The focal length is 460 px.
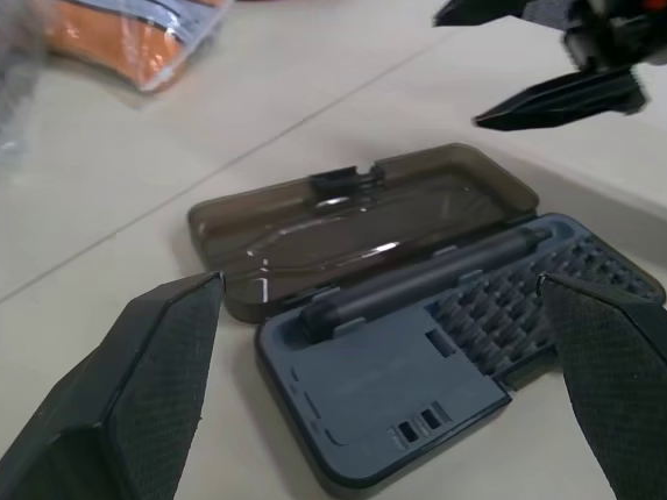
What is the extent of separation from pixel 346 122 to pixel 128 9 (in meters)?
0.192

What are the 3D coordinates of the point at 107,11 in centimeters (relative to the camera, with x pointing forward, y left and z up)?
(36.0, 17.8, 18.9)

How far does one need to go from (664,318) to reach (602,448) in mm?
25

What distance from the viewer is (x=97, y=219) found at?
0.849 feet

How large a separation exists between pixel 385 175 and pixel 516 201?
3.30 inches

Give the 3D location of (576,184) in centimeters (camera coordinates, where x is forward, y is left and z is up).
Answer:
(32.8, -17.6, 4.8)

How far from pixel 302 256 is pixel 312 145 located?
0.127m

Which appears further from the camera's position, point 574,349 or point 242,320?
point 242,320

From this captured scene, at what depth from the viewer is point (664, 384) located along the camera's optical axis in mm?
63

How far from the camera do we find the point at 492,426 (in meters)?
0.187

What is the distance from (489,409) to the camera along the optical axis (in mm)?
177

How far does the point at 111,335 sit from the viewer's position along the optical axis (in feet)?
0.227

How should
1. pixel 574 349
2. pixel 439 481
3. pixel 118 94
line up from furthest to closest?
pixel 118 94, pixel 439 481, pixel 574 349

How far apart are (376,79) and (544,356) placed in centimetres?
31.1

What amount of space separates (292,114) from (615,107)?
0.224 meters

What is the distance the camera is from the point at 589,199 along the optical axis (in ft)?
1.032

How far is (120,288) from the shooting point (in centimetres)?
22.3

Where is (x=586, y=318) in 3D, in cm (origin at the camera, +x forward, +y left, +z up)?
(8.3, -4.6, -1.3)

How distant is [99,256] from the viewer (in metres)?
0.238

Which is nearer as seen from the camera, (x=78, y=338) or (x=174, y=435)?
(x=174, y=435)

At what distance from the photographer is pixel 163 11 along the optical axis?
0.365 metres

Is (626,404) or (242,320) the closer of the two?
(626,404)

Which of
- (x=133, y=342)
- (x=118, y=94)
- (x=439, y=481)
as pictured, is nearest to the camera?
(x=133, y=342)
